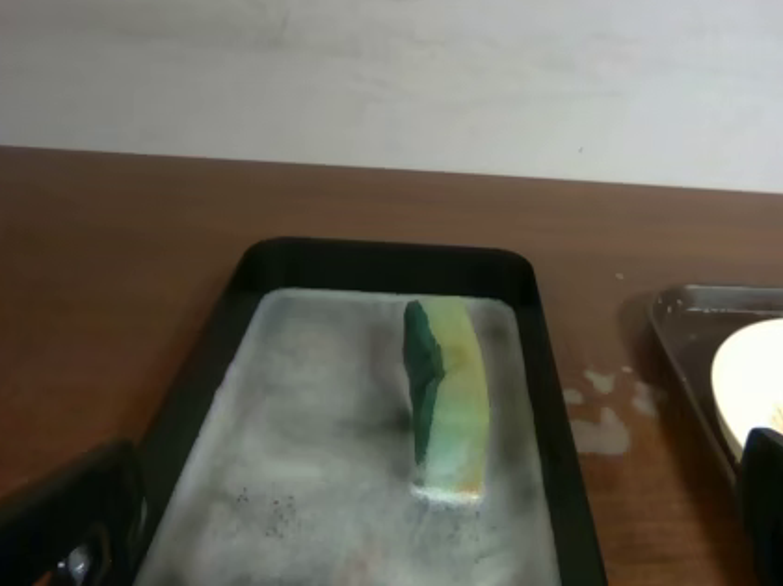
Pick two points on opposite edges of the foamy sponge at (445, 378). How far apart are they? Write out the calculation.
Physical span ~ 10.1 cm
Edges: (437, 299), (459, 499)
Span in pixels = sqrt((459 - 437)**2 + (499 - 299)**2) = 201 px
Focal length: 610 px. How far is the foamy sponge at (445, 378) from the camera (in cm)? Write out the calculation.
Distance = focal length * physical span / span in pixels = 610 * 10.1 / 201 = 30.7 cm
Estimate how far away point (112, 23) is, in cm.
54.7
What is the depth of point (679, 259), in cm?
49.5
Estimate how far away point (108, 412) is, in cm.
31.5
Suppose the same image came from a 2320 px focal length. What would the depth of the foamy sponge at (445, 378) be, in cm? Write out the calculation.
Distance = focal length * physical span / span in pixels = 2320 * 10.1 / 201 = 116.6 cm
